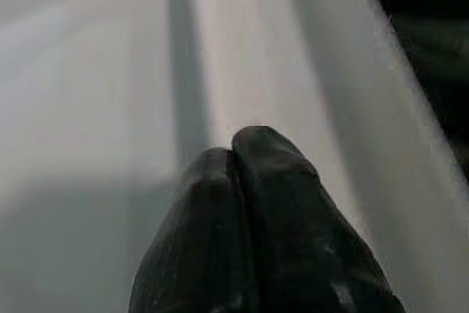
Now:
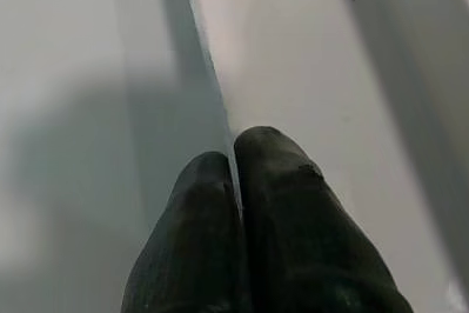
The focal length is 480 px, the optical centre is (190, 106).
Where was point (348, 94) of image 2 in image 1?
hidden
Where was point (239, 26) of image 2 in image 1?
hidden
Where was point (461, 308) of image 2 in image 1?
out of view
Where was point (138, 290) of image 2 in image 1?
on the gripper
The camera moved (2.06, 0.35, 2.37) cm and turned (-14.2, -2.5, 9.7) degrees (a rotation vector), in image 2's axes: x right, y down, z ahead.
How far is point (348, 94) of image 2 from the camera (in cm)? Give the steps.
Same point in image 1: hidden, so can't triangulate
Estimated depth ~ 11.6 cm
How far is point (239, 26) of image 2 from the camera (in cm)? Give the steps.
Same point in image 1: hidden, so can't triangulate
Estimated depth ~ 13.8 cm
